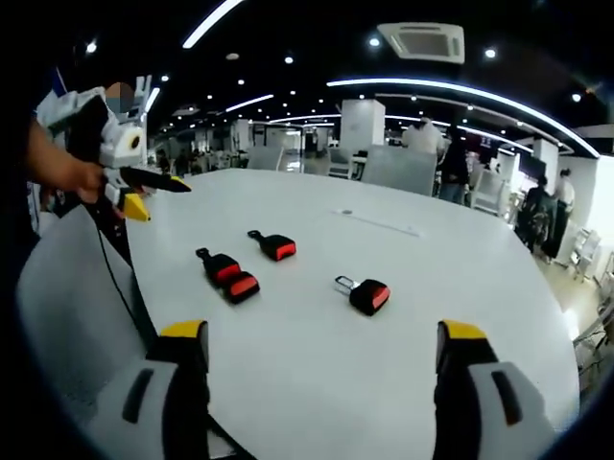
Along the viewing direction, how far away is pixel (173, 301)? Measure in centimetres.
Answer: Its depth is about 25.5cm.
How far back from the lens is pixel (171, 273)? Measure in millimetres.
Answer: About 316mm.
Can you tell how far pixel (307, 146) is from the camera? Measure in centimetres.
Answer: Roughly 607.9cm.
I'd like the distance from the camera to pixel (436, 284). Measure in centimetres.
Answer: About 32.1cm from the camera.
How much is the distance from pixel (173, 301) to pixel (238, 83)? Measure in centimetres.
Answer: Around 565.0cm.
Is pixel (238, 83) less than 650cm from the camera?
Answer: Yes.
